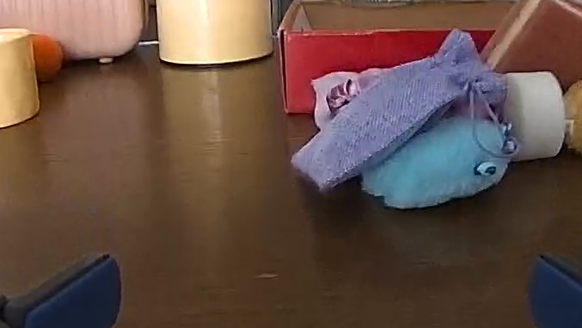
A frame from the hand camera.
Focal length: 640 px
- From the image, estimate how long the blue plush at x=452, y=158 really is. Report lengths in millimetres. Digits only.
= 86
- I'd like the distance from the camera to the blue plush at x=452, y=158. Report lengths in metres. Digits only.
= 0.352
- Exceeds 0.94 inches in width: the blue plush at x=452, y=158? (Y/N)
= Y
